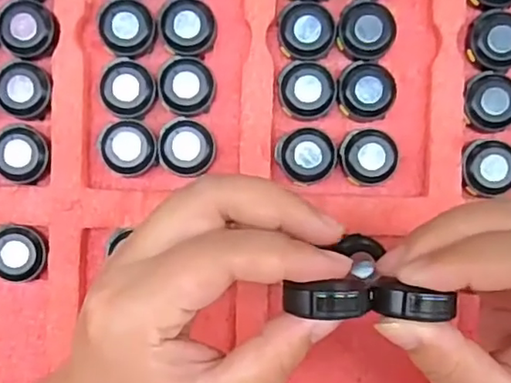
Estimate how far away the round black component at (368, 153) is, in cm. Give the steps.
Opposite edges: (340, 156), (397, 156)
Physical size ≈ 3.0 cm
Apparent size = 397 - 340 = 57 px
Focal length ≈ 600 px
Depth = focal length · physical size / apparent size = 600 · 3.0 / 57 = 31.6 cm
